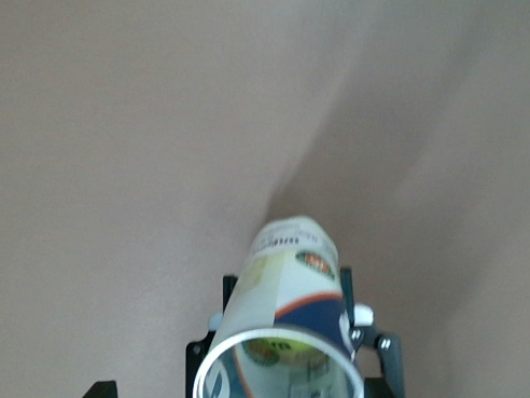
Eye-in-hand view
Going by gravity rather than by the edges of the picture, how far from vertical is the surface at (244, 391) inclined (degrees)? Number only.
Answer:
30
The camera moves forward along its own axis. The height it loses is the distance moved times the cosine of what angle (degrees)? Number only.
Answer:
15
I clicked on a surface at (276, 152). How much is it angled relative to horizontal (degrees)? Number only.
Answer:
0
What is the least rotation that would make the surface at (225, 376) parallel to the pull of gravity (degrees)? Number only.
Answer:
29
